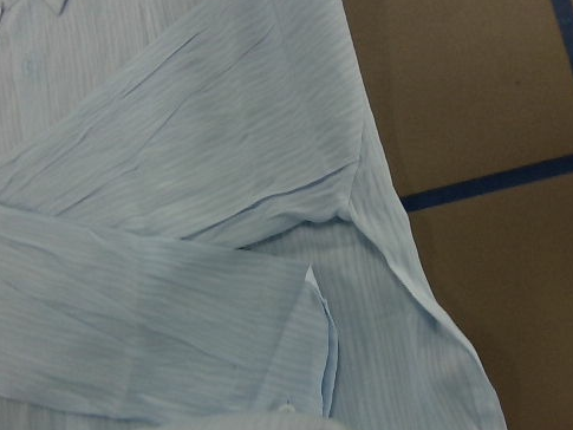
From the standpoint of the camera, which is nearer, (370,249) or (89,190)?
(370,249)

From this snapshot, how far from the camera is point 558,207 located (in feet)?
0.977

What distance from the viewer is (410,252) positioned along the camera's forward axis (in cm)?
31.5

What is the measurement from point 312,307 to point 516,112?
0.165 metres

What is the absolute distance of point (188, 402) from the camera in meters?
0.358

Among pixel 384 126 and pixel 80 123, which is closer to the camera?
pixel 384 126

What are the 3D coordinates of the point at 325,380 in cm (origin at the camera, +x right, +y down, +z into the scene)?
(2.3, 9.9, 33.0)

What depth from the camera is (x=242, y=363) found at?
34.8 centimetres

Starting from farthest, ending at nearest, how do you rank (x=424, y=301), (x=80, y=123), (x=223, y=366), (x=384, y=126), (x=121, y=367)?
1. (x=80, y=123)
2. (x=121, y=367)
3. (x=223, y=366)
4. (x=384, y=126)
5. (x=424, y=301)

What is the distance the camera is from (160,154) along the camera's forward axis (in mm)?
377

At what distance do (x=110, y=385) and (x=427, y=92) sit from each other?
284mm

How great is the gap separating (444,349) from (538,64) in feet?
0.556

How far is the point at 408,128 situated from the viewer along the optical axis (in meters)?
0.326

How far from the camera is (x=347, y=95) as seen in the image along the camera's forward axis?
32.9 centimetres

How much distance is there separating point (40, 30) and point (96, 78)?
2.65 inches

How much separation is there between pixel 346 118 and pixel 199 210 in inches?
4.54

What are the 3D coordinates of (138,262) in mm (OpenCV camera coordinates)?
(-101, 33, 376)

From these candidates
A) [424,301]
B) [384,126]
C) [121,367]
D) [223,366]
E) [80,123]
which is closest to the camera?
[424,301]

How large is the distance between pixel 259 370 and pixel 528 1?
0.893 ft

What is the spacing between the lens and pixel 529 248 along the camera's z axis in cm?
30.1

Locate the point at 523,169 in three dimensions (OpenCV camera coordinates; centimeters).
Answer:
(13.4, -2.6, 30.4)

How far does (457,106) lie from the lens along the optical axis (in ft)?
1.042

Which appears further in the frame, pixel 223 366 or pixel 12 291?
pixel 12 291
